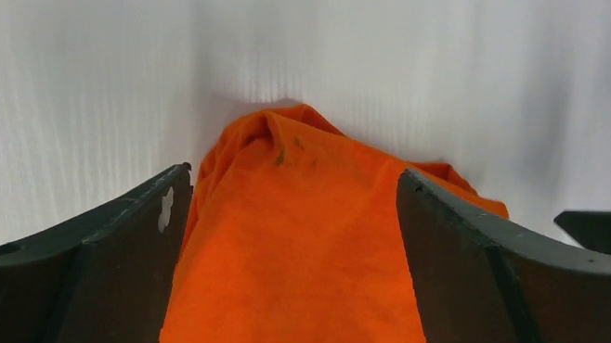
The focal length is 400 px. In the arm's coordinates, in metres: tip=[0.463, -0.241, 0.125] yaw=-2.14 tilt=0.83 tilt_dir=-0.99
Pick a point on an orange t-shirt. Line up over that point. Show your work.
Orange t-shirt: at (292, 279)
Going straight down, the gripper lands at: (226, 140)
Gap right in the image ~ 0.042 m
Gap up in the image ~ -0.093 m
Image right, in the arm's axes = (cos(yaw), sin(yaw)) = (cos(-2.14), sin(-2.14)) = (-0.539, -0.842)
Image up, in the arm's axes = (-sin(yaw), cos(yaw)) = (0.842, -0.539)
Move = gap right * image right + gap up * image up = 0.042 * (-0.539, -0.842) + (-0.093) * (0.842, -0.539) = (-0.101, 0.015) m
New position = tip + move = (0.463, -0.241) + (-0.101, 0.015) = (0.362, -0.226) m
Distance to move = sqrt((-0.101)**2 + 0.015**2) = 0.102 m
Lined up before the move (within 0.02 m)? 0.102 >= 0.02, so no
